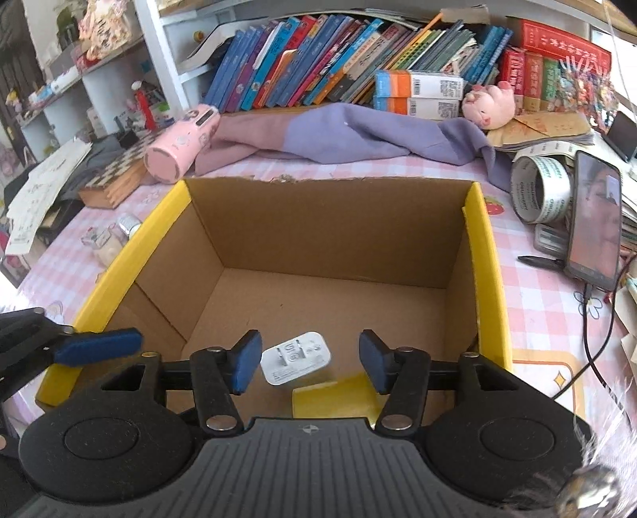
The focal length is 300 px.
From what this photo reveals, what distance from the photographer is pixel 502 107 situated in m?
0.349

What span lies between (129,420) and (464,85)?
1.812 feet

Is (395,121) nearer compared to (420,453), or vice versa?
(420,453)

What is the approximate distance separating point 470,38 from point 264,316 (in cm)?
54.4

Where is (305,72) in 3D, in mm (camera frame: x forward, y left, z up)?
(495, 7, 379)

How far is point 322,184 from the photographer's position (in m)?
0.210

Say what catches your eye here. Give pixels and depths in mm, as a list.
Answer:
- cardboard box [484,279]: 138 mm
- white charger plug [297,359]: 185 mm

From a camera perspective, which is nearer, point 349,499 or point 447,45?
point 349,499

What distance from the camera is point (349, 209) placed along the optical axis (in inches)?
8.68

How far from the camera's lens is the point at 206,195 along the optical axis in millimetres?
247

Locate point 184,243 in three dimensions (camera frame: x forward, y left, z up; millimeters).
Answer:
(253, 113, 20)

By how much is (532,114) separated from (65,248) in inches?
35.54

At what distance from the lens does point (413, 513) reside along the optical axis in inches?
1.29

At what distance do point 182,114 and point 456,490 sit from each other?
696 millimetres

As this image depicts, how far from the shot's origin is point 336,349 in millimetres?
244

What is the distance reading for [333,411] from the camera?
13.3cm

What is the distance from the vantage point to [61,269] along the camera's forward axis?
39.9 cm

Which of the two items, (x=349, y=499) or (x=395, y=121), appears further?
(x=395, y=121)
